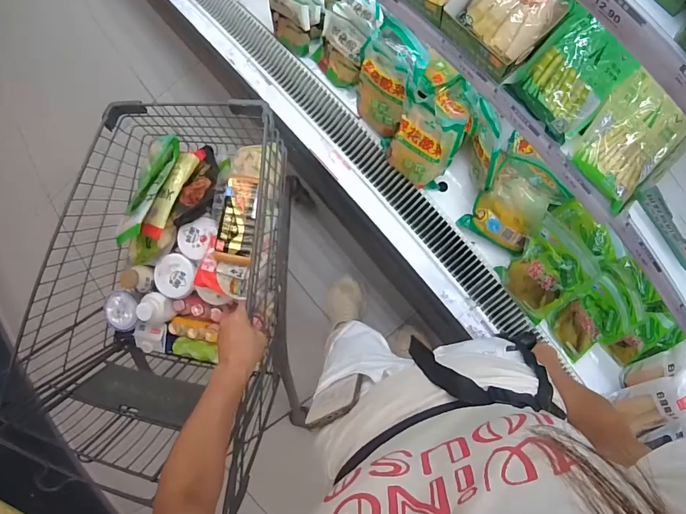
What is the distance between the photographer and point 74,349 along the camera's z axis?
86.3 cm

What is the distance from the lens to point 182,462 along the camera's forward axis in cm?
44.9

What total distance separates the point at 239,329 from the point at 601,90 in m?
0.65

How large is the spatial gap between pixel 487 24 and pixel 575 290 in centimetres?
54.7

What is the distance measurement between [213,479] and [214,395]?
124 millimetres

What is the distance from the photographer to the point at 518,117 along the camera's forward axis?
25.64 inches

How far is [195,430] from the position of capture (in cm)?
49.6

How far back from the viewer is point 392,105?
36.36 inches

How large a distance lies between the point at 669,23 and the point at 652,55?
0.04m

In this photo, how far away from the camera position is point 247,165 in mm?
945

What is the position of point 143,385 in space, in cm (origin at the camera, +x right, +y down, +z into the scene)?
(-38.7, 26.7, 82.1)

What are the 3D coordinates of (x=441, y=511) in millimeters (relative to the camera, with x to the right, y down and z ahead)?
(63, 154, 238)

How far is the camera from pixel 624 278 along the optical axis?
2.693 feet

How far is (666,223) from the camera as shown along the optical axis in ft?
1.80

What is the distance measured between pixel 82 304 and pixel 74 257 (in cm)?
12.7

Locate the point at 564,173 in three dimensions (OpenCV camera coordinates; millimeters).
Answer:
(353, -120, 646)

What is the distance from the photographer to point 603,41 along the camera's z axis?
1.791 feet
